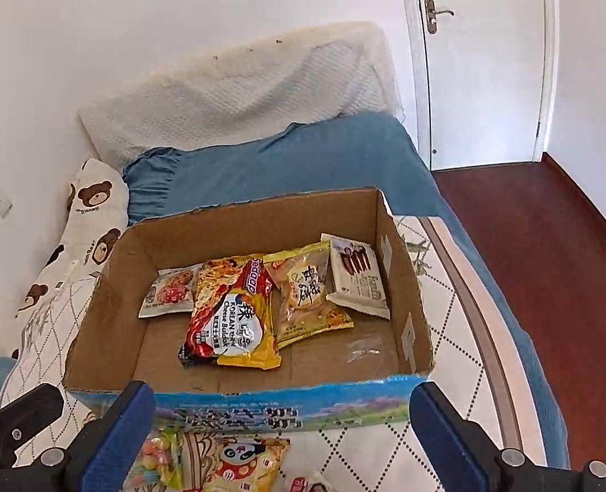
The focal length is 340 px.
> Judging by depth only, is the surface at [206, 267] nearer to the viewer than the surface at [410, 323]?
No.
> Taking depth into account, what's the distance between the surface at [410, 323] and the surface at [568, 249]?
162.6 cm.
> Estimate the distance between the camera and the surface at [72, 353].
27.7 cm.
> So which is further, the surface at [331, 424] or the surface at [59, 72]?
The surface at [59, 72].
